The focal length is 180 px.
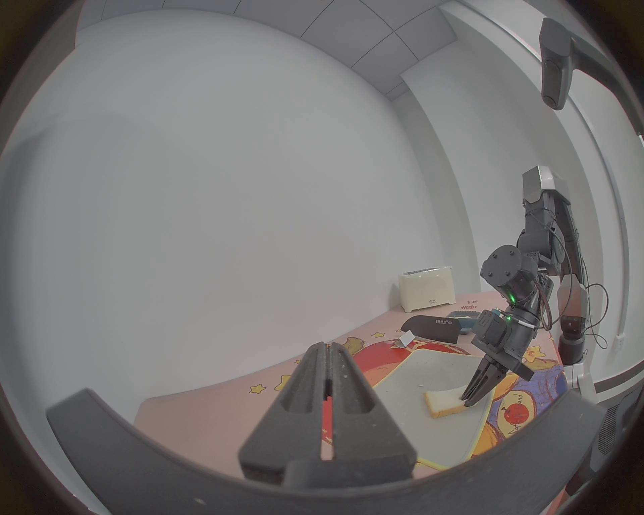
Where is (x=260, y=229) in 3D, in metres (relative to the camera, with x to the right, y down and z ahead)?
(-0.181, -0.074, 0.478)

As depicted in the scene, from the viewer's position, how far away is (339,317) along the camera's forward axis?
598 mm

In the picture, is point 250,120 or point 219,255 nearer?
point 219,255

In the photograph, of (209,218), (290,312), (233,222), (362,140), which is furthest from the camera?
(362,140)

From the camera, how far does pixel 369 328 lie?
2.009 ft

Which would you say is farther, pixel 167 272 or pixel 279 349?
pixel 279 349

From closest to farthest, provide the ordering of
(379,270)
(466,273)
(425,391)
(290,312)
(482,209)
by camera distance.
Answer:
1. (425,391)
2. (290,312)
3. (379,270)
4. (482,209)
5. (466,273)

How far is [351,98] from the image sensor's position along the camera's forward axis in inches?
38.42

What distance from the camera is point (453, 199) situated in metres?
1.293

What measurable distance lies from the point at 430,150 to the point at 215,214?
1.832 m

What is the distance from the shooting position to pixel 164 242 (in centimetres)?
32.1

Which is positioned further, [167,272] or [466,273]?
[466,273]

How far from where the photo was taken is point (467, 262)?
126.8cm

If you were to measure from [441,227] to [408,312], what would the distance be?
1146 mm

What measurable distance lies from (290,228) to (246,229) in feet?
0.451

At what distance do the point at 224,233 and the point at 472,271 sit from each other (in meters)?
1.747

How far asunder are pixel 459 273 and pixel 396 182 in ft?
3.299

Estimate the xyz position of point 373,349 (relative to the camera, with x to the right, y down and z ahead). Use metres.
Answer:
(0.135, 0.258, 0.443)

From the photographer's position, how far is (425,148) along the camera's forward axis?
139.6 cm

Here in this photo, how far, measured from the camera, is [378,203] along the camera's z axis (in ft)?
2.854

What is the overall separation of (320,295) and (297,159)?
0.495 meters

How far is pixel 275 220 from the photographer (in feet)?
1.676

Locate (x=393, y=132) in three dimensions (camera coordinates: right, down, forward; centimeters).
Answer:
(60.5, -107.3, 128.4)
